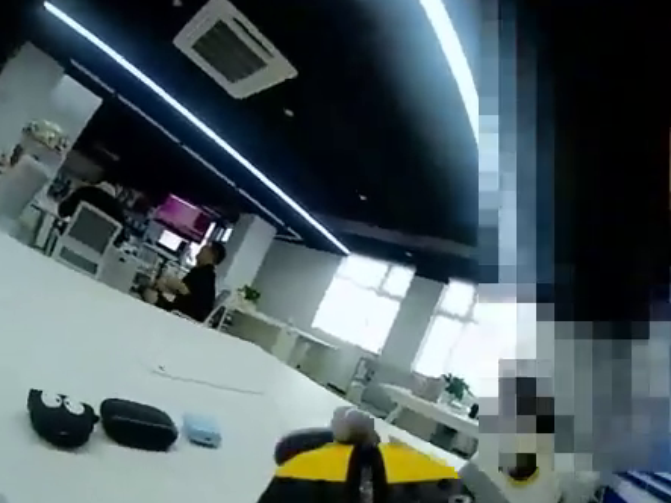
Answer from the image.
How much more distant from the viewpoint is the point at column 173, row 208 than the point at column 237, row 437?
Answer: 2.57 m
How much more distant from the viewpoint is the point at column 396, row 364 than the point at column 252, row 403?
Answer: 4.06 m
How much more distant from the viewpoint is the point at column 420, row 332 than the point at column 120, row 285?
Answer: 2.24 m
Estimate the real-world distance between the point at column 173, row 208 and the point at column 135, row 350.
Answer: 2.85 m
What's the range from the camera to the point at column 135, row 350?
Answer: 0.45 m
Straight-line distance, the point at column 396, row 364 to the point at column 420, row 332?
Answer: 0.62 m
